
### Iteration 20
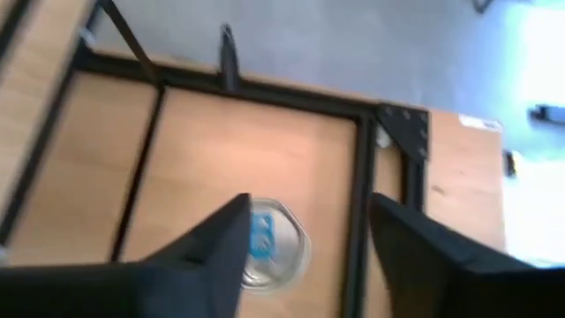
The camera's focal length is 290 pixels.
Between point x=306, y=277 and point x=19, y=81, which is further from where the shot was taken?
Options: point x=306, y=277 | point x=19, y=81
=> point x=306, y=277
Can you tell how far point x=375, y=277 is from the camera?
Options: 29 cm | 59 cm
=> 29 cm
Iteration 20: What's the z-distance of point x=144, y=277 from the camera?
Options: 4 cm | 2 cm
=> 4 cm

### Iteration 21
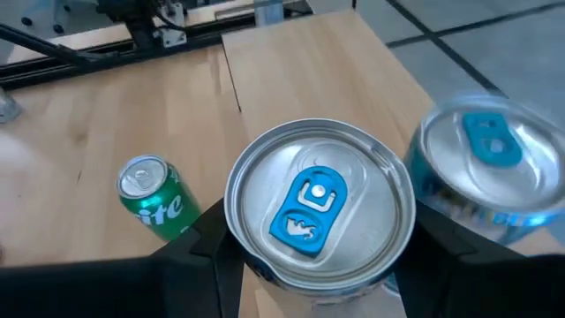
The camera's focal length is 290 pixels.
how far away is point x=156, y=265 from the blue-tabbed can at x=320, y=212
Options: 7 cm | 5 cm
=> 5 cm
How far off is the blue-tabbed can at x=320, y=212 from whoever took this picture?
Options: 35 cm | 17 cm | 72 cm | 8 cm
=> 8 cm
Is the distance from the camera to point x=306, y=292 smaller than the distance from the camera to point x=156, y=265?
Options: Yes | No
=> No

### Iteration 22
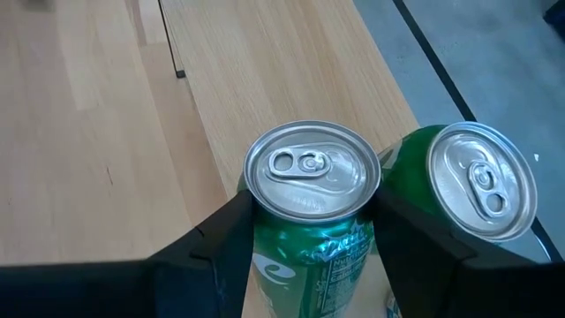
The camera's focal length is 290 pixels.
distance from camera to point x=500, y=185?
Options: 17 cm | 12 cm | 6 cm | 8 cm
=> 12 cm

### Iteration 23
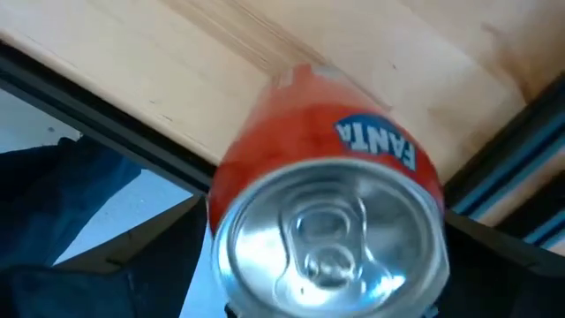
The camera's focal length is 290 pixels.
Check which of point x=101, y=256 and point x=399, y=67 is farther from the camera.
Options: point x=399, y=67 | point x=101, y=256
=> point x=399, y=67
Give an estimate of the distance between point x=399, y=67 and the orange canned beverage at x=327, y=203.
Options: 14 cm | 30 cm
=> 14 cm
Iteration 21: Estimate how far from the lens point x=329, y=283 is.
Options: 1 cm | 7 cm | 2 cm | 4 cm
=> 7 cm
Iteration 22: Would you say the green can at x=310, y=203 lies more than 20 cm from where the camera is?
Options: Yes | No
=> No
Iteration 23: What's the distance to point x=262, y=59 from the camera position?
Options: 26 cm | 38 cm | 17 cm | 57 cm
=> 17 cm
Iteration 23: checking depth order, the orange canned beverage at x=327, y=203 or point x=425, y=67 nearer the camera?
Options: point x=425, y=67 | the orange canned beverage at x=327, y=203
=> the orange canned beverage at x=327, y=203
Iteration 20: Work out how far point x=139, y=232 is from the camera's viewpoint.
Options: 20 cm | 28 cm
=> 28 cm
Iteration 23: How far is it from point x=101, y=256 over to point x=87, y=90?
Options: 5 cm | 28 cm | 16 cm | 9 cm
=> 16 cm
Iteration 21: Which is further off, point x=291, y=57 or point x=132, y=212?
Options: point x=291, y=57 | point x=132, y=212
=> point x=291, y=57
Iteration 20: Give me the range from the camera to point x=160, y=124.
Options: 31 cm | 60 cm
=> 31 cm
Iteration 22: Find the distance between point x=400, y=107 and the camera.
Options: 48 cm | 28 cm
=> 28 cm
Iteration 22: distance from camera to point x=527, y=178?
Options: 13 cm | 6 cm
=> 13 cm
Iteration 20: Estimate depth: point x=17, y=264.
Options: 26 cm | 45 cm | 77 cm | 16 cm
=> 26 cm
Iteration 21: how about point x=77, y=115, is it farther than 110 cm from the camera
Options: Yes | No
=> No
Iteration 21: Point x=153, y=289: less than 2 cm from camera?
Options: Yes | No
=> No
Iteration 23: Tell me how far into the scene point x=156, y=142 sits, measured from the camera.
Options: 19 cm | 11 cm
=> 19 cm
